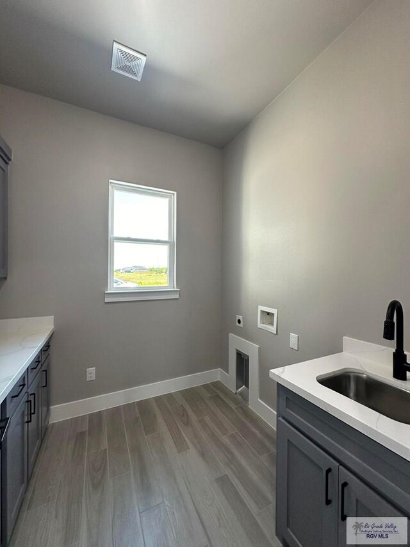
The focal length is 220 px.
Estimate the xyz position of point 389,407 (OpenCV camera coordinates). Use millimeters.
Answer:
(912, 661, 1102)

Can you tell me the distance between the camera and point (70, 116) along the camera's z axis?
7.13ft

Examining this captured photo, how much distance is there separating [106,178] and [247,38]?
1.66m

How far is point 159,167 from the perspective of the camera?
102 inches

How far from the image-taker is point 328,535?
0.89 meters

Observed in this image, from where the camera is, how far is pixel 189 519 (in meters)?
1.30

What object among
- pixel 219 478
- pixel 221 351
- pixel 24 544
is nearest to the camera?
pixel 24 544

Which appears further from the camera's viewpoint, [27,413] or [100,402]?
[100,402]

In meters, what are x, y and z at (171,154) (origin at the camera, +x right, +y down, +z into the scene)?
(-0.40, -1.41, 2.66)

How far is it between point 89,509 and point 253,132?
3333 mm

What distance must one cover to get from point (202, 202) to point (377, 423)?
2607mm

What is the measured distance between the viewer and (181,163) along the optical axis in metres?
2.72

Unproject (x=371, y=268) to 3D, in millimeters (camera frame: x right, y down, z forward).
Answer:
(1008, -31, 1353)

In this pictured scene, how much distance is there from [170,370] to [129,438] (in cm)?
84

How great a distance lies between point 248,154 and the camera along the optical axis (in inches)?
97.3

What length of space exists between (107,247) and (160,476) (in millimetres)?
2002

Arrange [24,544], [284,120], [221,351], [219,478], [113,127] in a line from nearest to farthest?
[24,544]
[219,478]
[284,120]
[113,127]
[221,351]

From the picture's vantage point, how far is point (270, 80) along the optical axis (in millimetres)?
1885

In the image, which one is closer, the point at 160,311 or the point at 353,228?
the point at 353,228

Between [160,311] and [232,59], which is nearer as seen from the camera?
[232,59]

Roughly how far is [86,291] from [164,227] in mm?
1113

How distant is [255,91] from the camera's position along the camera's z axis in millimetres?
2006

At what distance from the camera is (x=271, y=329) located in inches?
82.9
